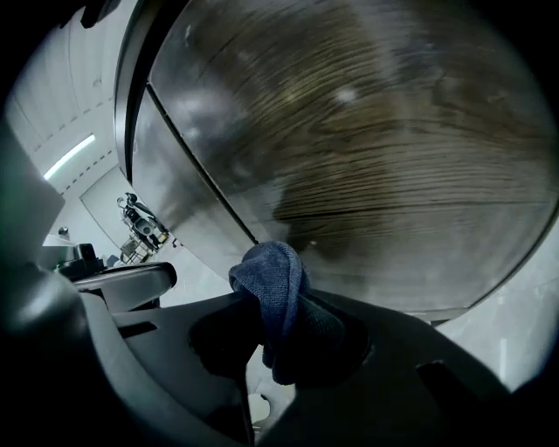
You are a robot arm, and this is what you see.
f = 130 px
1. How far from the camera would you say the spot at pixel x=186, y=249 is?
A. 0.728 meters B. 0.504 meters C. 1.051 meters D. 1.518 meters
D.
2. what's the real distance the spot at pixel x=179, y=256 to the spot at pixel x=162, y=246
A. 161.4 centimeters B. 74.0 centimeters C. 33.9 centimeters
A.
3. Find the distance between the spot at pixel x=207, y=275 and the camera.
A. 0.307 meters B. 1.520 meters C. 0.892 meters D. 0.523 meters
C.
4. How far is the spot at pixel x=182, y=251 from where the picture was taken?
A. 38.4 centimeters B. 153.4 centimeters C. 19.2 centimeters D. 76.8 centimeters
B.
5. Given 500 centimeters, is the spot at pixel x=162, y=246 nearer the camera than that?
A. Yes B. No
A.
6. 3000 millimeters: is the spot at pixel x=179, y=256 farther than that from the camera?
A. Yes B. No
B.
